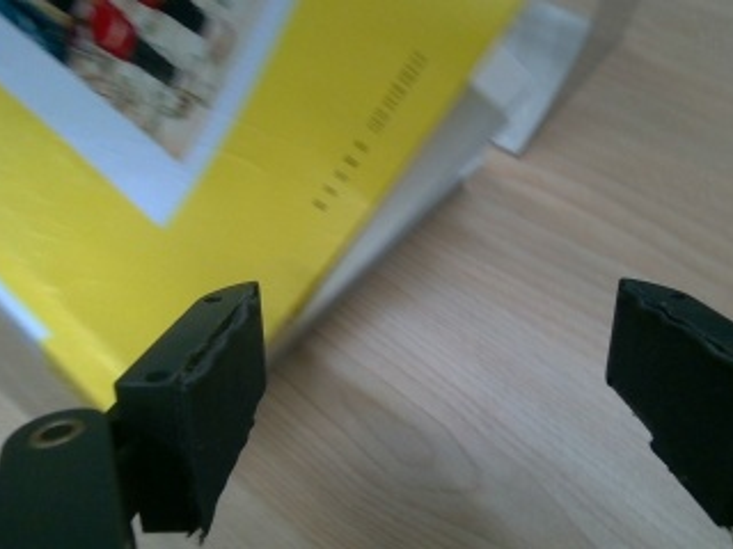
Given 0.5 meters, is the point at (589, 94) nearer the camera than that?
Yes
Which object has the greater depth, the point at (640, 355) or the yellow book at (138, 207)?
yellow book at (138, 207)
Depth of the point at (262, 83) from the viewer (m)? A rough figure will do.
0.12
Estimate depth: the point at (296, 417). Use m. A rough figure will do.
0.14
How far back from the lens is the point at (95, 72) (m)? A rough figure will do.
0.12
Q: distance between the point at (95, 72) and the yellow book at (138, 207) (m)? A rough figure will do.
0.03
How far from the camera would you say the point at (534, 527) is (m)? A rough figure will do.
0.13
